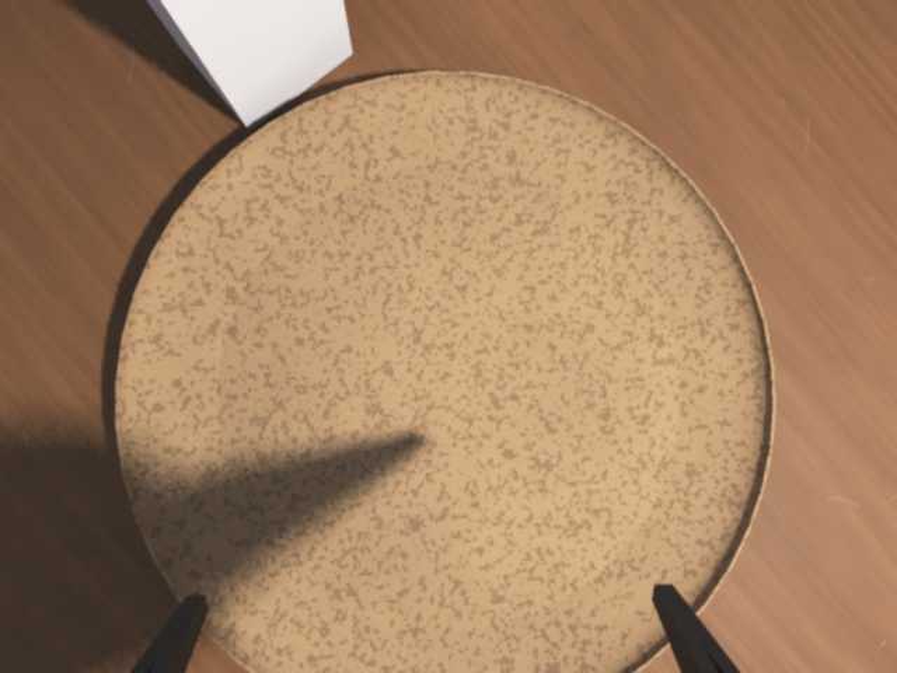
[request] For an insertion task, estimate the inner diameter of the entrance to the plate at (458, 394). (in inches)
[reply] Approximately 8.8 inches
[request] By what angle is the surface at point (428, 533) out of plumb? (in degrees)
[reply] Approximately 90°
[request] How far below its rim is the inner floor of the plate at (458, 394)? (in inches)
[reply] Approximately 0.5 inches
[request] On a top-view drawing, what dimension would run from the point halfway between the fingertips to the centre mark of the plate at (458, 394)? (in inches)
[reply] Approximately 1.6 inches
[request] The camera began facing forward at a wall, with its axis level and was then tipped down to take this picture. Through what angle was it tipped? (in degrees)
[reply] Approximately 85°
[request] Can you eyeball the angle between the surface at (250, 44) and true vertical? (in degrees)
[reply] Approximately 0°
